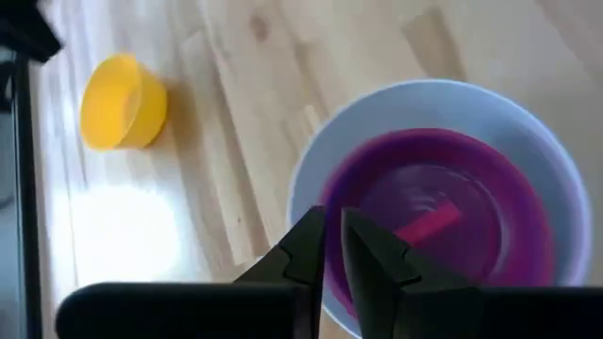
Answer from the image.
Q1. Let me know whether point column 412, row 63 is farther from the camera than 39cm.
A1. No

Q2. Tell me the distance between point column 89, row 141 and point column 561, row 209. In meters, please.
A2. Roughly 0.456m

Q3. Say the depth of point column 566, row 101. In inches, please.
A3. Roughly 8.0in

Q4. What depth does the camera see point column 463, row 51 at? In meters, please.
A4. Roughly 0.235m

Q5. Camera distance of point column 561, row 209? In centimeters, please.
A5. Roughly 15.9cm

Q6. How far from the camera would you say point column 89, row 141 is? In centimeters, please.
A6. Roughly 37.2cm

